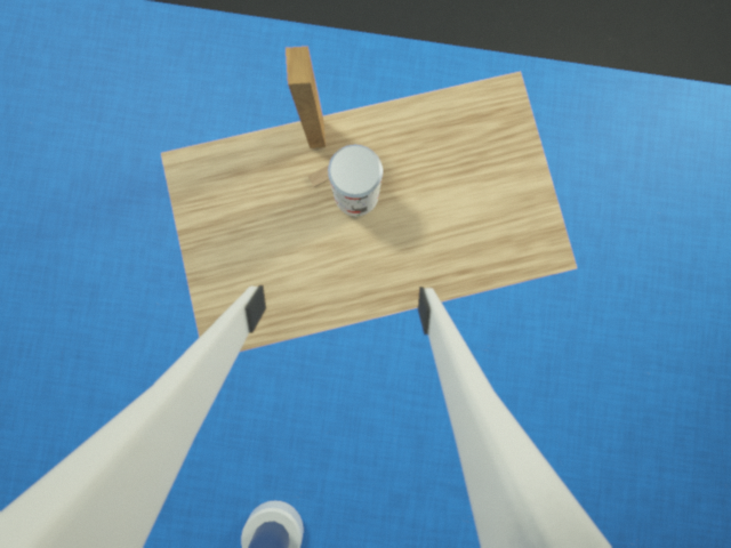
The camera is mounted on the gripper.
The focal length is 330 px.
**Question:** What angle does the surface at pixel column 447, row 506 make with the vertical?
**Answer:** 90°

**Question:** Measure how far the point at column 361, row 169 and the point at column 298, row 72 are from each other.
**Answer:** 134 mm

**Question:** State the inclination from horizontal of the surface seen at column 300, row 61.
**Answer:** 0°

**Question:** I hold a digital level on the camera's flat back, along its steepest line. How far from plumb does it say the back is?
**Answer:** 86°

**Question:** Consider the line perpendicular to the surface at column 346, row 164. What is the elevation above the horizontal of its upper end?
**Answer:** 90°

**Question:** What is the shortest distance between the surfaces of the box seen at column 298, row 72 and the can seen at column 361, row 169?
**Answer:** 60 mm

